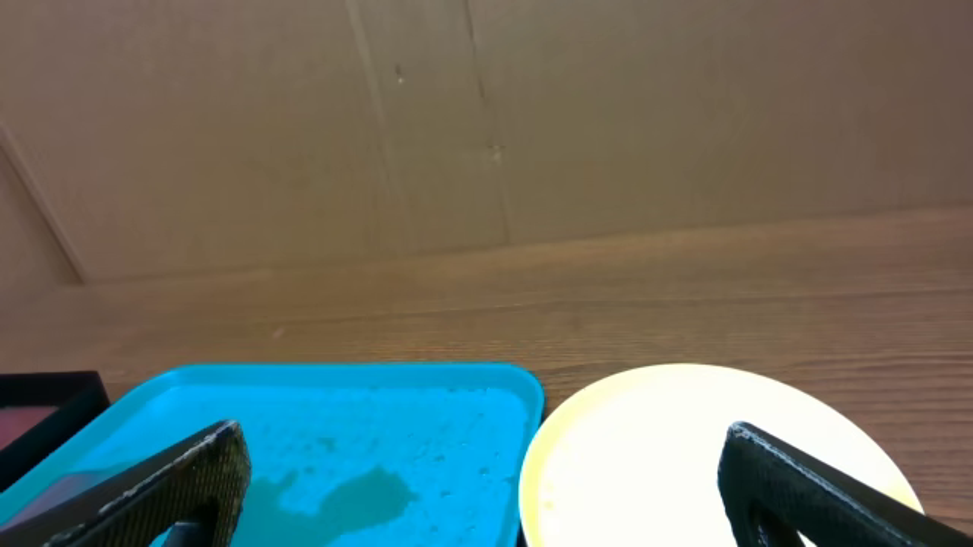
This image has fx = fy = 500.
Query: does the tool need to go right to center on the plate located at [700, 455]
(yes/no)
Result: Yes.
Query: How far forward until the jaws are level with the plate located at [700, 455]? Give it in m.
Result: 0.146 m.
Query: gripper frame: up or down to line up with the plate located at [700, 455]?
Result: Down.
